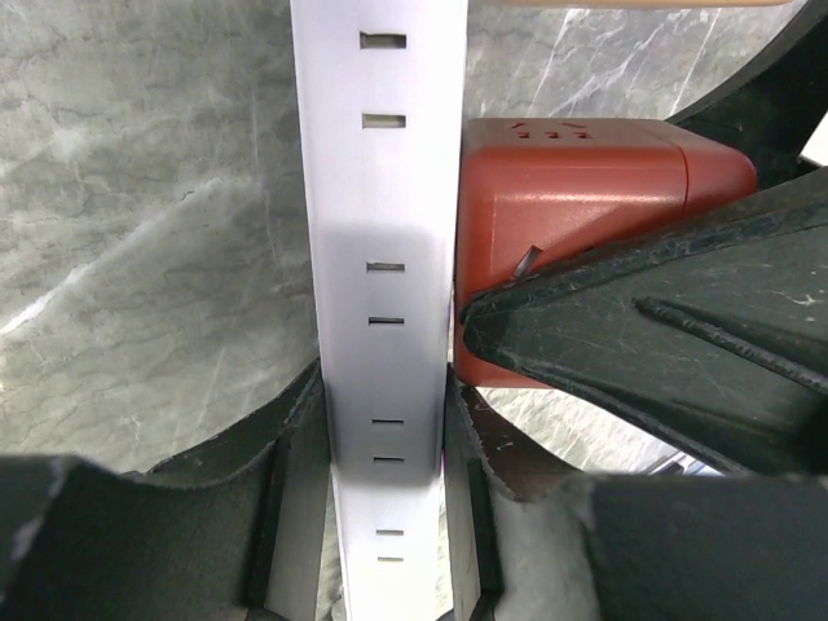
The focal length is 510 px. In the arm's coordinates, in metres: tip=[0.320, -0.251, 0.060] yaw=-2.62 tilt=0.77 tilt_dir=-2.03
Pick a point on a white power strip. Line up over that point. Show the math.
White power strip: at (381, 64)
Going straight down, the gripper lands at: (312, 313)
Gap right in the image ≈ -0.015 m (measured parallel to the ground, though from here the point appears right of the landing spot)
Gap up in the image ≈ 0.082 m
Image right, in the arm's axes = (cos(yaw), sin(yaw)) = (cos(-2.62), sin(-2.62)) = (-0.867, -0.498)
Image up, in the arm's axes = (-sin(yaw), cos(yaw)) = (0.498, -0.867)
Move = gap right × image right + gap up × image up = -0.015 × (-0.867, -0.498) + 0.082 × (0.498, -0.867) = (0.054, -0.064) m
Target = tip + move = (0.320, -0.251) + (0.054, -0.064) = (0.374, -0.315) m
Distance to move = √(0.054² + (-0.064)²) = 0.084 m
Lined up before the move (within 0.02 m)? 0.084 ≥ 0.02, so no
